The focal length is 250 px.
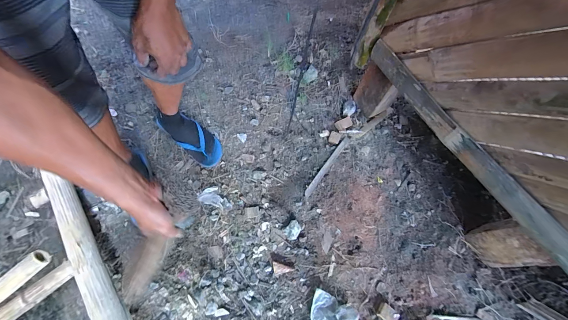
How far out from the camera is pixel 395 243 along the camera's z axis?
838 mm

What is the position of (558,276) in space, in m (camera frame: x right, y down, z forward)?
(0.938, 0.400, 0.859)

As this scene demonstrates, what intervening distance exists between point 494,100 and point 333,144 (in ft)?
1.626

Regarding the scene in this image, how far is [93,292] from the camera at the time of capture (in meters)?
0.611

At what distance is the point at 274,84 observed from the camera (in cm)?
102.2

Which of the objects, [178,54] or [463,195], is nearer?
[178,54]

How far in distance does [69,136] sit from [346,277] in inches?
30.77

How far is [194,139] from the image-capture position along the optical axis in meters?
0.859

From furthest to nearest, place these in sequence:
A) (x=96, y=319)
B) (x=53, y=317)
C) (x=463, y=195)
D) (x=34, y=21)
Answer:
(x=463, y=195) > (x=53, y=317) > (x=96, y=319) > (x=34, y=21)

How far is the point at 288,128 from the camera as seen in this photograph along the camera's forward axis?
3.140ft

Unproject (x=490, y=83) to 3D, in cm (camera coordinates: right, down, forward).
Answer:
(41.9, -15.5, 50.9)

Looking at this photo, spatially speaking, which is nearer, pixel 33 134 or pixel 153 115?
pixel 33 134

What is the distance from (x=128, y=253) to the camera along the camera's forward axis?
0.779m

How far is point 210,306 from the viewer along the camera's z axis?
2.453ft

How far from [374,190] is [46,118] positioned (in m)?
0.863

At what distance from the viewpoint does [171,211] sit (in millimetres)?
423

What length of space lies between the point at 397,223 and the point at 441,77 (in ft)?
1.620

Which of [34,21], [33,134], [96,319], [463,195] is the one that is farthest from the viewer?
[463,195]

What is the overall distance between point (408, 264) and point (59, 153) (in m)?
0.923

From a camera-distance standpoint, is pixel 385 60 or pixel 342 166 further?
pixel 342 166

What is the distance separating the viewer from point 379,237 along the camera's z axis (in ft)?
2.754

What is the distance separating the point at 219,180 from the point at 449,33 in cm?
74.1

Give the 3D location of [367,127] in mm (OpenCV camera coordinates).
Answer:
(323, -124, 970)
